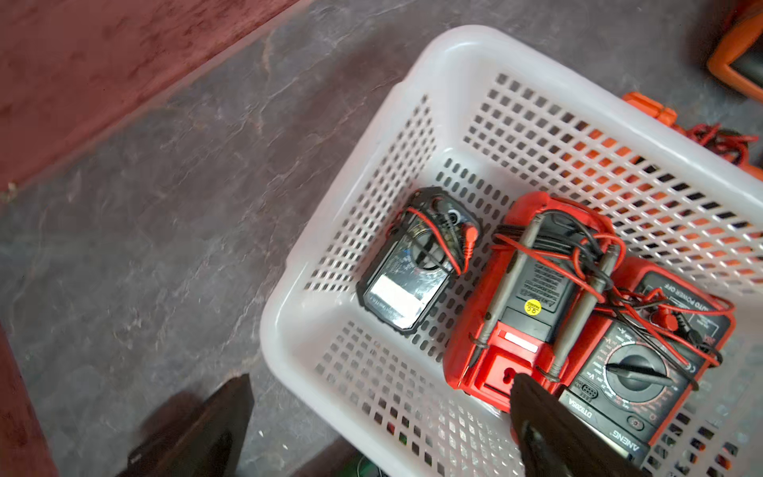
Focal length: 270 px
measured fingertip distance to the white basket located at (x=478, y=128):
9 inches.
